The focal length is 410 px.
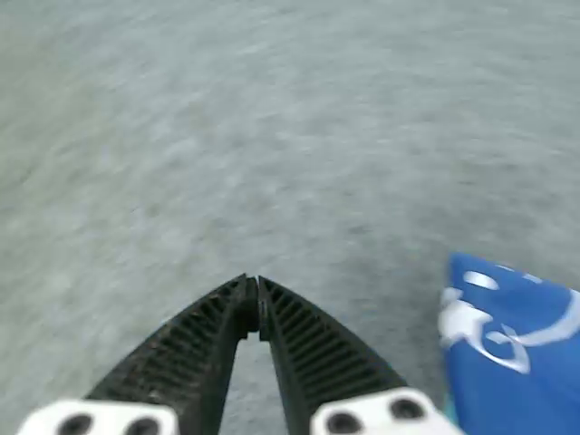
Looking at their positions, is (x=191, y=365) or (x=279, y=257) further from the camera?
(x=279, y=257)

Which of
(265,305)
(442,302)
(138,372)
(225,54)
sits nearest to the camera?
(138,372)

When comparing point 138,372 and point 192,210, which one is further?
point 192,210

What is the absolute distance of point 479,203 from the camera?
0.27 metres

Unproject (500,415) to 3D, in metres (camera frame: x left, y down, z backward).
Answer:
(-0.100, 0.094, -0.190)

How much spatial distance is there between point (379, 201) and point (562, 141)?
14.3 cm

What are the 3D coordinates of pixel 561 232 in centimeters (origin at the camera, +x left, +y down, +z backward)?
(-17.7, 1.3, -26.4)

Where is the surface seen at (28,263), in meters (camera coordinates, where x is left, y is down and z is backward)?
(0.144, 0.028, -0.232)

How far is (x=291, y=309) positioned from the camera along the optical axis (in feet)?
0.37

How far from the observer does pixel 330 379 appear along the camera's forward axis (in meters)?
0.09

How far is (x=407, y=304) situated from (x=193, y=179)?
148 millimetres

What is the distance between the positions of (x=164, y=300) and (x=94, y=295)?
0.04 meters

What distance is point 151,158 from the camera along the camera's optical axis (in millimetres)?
256

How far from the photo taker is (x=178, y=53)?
0.28 metres

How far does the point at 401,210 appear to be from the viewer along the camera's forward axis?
0.854ft

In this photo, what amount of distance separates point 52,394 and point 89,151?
138 mm

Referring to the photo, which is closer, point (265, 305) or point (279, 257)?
point (265, 305)

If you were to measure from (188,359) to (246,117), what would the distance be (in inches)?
7.97

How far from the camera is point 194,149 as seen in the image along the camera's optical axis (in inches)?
10.22

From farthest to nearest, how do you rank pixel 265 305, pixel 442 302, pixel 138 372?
pixel 442 302, pixel 265 305, pixel 138 372

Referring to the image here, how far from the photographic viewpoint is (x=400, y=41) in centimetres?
29.9

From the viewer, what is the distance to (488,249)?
0.842ft

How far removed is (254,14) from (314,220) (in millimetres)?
157
